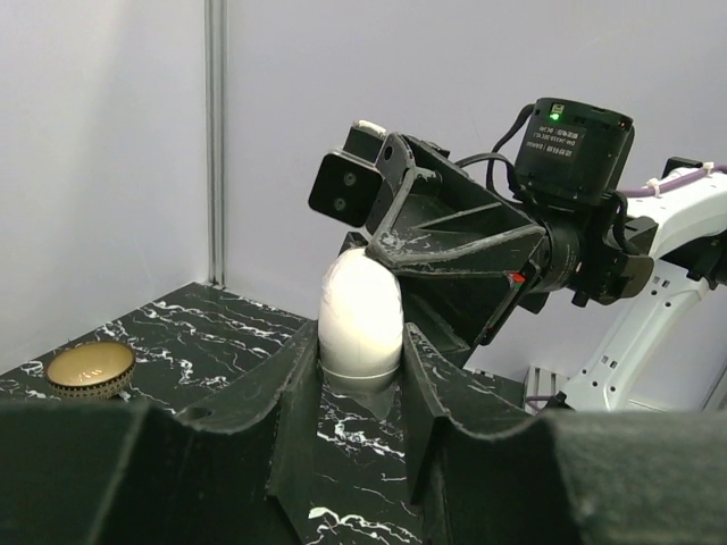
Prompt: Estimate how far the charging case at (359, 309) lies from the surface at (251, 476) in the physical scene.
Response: 73 mm

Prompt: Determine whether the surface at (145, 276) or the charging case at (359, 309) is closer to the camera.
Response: the charging case at (359, 309)

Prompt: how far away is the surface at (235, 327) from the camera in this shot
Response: 860 mm

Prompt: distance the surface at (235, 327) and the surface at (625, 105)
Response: 761 mm

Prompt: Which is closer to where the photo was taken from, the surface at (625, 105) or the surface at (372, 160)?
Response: the surface at (372, 160)

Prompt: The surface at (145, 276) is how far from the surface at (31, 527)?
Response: 945 mm

